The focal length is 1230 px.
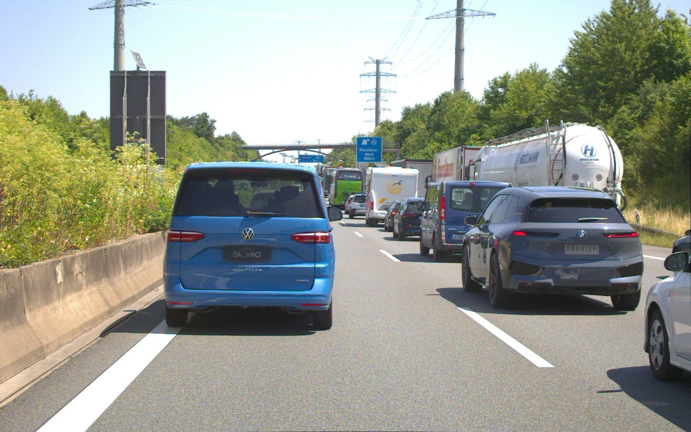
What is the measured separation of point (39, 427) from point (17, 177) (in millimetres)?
4099

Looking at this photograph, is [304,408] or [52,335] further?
[52,335]

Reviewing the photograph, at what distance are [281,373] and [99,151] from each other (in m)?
7.91

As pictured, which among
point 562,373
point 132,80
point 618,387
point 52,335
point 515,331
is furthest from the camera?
point 132,80

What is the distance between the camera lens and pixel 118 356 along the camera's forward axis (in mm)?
11497

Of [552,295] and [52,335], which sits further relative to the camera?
[552,295]

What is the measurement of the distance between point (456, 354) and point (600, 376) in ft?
5.62

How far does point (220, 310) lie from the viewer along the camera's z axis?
13.8 meters

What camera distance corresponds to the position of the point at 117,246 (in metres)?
16.7

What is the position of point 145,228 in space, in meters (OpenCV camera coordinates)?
(-3.38, 0.28, 21.06)

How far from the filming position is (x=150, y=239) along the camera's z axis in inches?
778

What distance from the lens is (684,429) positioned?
8255mm

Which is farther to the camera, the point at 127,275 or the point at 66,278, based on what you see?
the point at 127,275

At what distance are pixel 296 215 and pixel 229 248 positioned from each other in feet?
2.59

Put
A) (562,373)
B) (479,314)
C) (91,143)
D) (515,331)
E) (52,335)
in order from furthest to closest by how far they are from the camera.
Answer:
1. (91,143)
2. (479,314)
3. (515,331)
4. (52,335)
5. (562,373)

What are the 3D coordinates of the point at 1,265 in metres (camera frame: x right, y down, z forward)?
(-3.04, 0.48, 10.98)

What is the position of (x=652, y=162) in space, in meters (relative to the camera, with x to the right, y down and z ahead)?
(18.06, -2.84, 71.97)

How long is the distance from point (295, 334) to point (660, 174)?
60.8 metres

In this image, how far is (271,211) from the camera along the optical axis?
43.2 feet

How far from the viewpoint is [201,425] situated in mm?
8075

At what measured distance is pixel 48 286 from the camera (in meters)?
12.3

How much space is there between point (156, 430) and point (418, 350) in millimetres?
4709

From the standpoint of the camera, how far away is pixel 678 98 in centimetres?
7709
